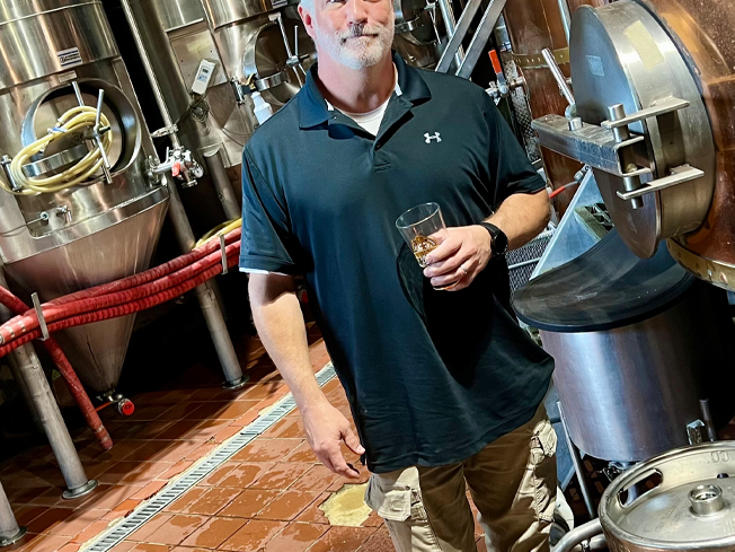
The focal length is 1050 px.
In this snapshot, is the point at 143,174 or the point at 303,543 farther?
the point at 143,174

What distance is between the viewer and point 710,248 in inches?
79.7

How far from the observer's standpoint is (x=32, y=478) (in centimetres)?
535

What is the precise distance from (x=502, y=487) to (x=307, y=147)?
2.97 ft

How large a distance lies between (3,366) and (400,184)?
424cm

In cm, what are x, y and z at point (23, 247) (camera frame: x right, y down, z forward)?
(-157, -13, 477)

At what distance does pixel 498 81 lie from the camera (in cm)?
610

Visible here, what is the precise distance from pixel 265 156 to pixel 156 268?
3117 mm

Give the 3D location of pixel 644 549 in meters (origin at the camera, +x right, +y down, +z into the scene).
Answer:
(0.52, 0.52, 2.01)

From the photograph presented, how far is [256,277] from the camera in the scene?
91.7 inches

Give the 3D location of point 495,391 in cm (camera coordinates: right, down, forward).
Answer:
(28, 25, 234)

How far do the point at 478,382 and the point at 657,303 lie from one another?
0.67 metres

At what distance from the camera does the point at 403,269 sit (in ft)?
7.34

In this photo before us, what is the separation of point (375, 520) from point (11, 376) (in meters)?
2.88

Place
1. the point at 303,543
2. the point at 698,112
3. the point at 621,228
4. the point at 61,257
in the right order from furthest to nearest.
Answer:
the point at 61,257 > the point at 303,543 > the point at 621,228 > the point at 698,112

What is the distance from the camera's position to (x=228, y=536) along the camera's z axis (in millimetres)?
4132

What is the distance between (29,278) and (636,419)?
3.08m

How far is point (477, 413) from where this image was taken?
2.32 metres

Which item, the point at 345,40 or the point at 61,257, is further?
the point at 61,257

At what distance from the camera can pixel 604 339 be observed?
9.22 feet

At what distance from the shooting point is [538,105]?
5.62 m

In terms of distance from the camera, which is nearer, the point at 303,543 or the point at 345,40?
the point at 345,40

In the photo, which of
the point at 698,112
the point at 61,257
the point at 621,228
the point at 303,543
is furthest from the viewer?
the point at 61,257
